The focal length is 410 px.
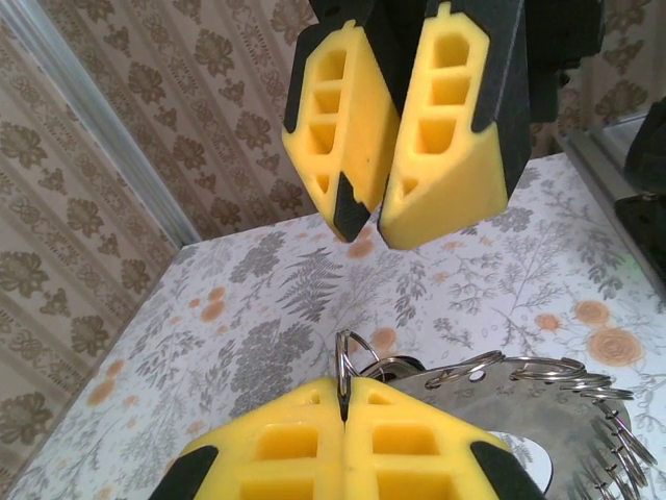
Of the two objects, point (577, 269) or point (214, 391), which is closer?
point (577, 269)

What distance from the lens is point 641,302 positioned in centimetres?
36.3

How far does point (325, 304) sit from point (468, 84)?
437mm

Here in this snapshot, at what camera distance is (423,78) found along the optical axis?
0.11m

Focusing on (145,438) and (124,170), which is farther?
(124,170)

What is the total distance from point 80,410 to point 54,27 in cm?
59.2

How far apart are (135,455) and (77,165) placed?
49.3 cm

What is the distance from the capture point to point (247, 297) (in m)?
0.60

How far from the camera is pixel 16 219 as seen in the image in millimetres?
575

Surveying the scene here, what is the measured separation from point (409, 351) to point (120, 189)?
2.065 ft

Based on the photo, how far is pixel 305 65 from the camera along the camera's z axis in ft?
0.43

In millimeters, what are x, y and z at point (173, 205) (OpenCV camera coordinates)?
(-335, -92, 828)

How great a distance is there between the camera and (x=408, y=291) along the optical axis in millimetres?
486

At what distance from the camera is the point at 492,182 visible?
11.0cm

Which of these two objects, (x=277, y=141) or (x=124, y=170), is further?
(x=124, y=170)

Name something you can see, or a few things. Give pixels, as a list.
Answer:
- keyring (343, 363)

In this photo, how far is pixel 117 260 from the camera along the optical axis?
71.8cm

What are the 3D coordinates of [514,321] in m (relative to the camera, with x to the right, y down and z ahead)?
(0.176, 0.070, 0.399)
